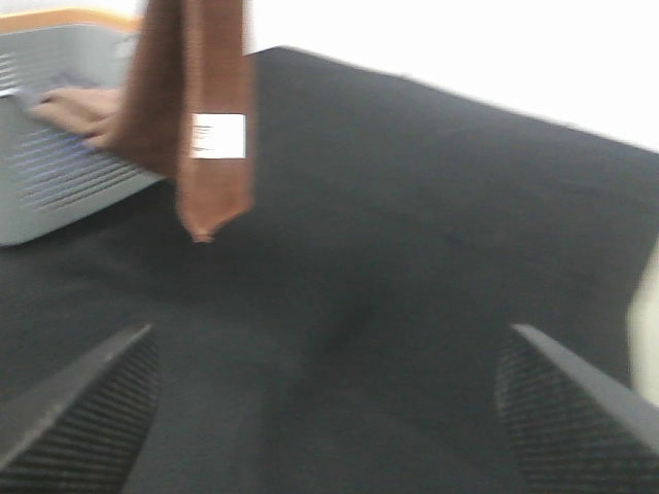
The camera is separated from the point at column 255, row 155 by 713 millimeters.
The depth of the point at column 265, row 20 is 1094 millimeters.
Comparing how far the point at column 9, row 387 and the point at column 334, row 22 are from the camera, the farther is the point at column 334, row 22.
